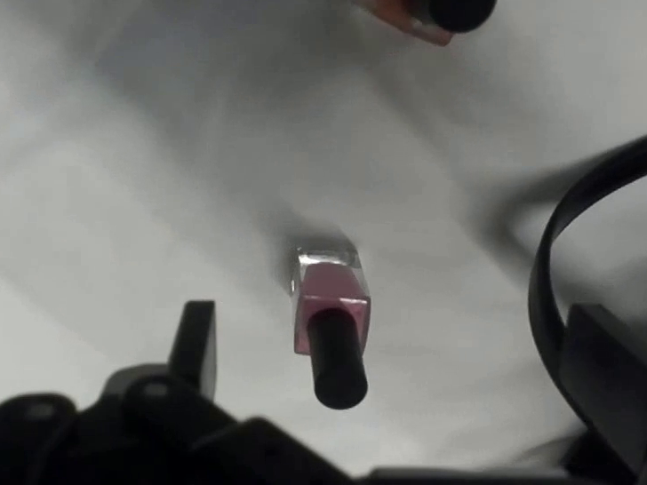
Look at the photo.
<question>How much distance separates the camera from the white cloth at 51,202?
[1] 0.093 metres
[2] 0.056 metres
[3] 0.257 metres
[4] 0.154 metres</question>
<answer>3</answer>
<question>which one is more distant the pink bottle at 332,314 or the spot at 254,398
[1] the spot at 254,398
[2] the pink bottle at 332,314</question>
<answer>1</answer>
<question>Find the real distance, not the image one, between the spot at 498,161 and the spot at 357,389.
[1] 0.112 metres
[2] 0.218 metres</question>
<answer>1</answer>
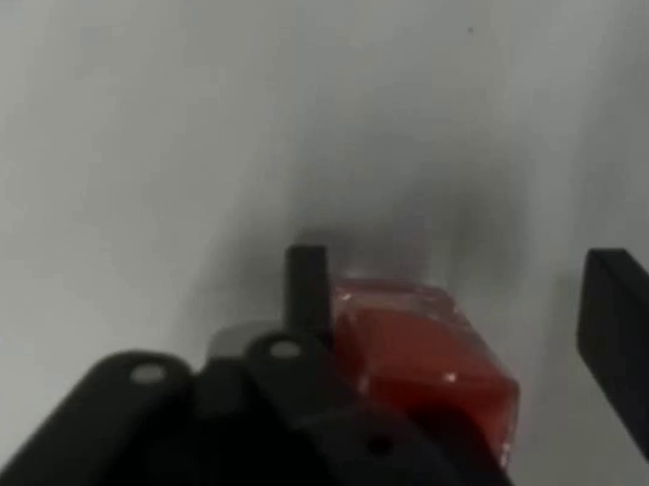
<question>How much distance separates the camera from the red nail polish bottle at 425,359?
[1] 0.148 metres
[2] 0.220 metres</question>
<answer>1</answer>
<question>which one is more distant the spot at 83,95 or the spot at 354,396
[1] the spot at 83,95
[2] the spot at 354,396</question>
<answer>1</answer>
<question>Find the real distance, not the image one, between the red nail polish bottle at 425,359 and the spot at 354,396.
[1] 0.087 metres
[2] 0.023 metres
[3] 0.036 metres
[4] 0.056 metres</question>
<answer>3</answer>
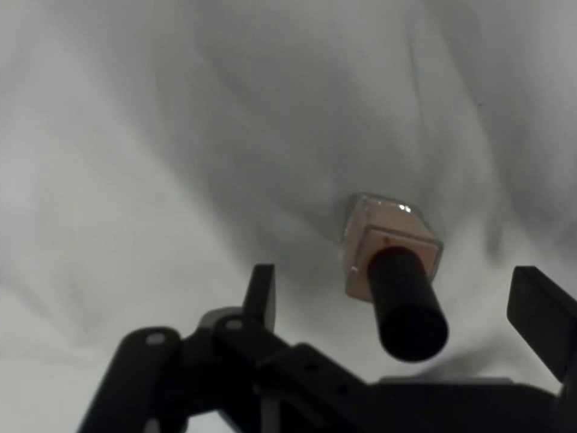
<question>How much distance separates the camera from the pale pink nail polish bottle at 395,273?
[1] 0.076 metres
[2] 0.130 metres</question>
<answer>2</answer>
<question>which one is more distant the spot at 524,246 or the spot at 431,394
[1] the spot at 431,394
[2] the spot at 524,246</question>
<answer>2</answer>
<question>Find the real distance, not the image one, between the spot at 5,267 and the pale pink nail polish bottle at 395,273.
[1] 0.017 metres
[2] 0.173 metres
[3] 0.080 metres
[4] 0.037 metres</question>
<answer>2</answer>
